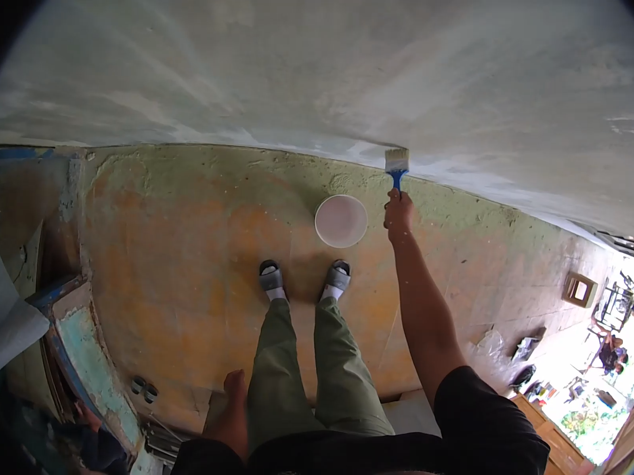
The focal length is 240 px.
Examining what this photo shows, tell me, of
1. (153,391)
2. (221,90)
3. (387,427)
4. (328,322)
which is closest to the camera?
(221,90)

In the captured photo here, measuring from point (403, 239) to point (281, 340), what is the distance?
0.59 metres

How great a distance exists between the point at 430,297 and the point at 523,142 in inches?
11.91

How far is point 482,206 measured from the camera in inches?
46.09

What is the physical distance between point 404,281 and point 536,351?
300.4 cm

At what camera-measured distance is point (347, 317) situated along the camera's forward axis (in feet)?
4.19

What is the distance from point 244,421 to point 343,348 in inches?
17.51

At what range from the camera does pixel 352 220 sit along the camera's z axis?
1.04 m

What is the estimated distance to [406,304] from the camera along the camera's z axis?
0.41 metres

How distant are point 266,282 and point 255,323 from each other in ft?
0.92

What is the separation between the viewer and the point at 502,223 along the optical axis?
1200 millimetres

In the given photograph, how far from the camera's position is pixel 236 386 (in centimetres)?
53.5

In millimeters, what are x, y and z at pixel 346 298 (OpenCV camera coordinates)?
(154, 320, 1241)

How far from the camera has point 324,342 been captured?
0.84 meters

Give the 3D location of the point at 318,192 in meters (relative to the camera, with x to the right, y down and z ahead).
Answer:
(0.004, -0.203, 1.078)

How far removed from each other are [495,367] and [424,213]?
1869mm

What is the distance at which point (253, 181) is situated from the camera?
3.379 ft

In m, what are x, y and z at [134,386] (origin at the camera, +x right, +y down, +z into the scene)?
(-1.319, 1.037, 1.109)

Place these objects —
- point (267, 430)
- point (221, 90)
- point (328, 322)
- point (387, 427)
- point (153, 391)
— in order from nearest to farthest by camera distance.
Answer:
point (221, 90)
point (267, 430)
point (387, 427)
point (328, 322)
point (153, 391)

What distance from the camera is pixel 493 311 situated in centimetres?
135.6

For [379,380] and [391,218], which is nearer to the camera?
[391,218]

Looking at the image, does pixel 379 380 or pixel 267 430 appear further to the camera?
pixel 379 380

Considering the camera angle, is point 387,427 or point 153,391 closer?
point 387,427
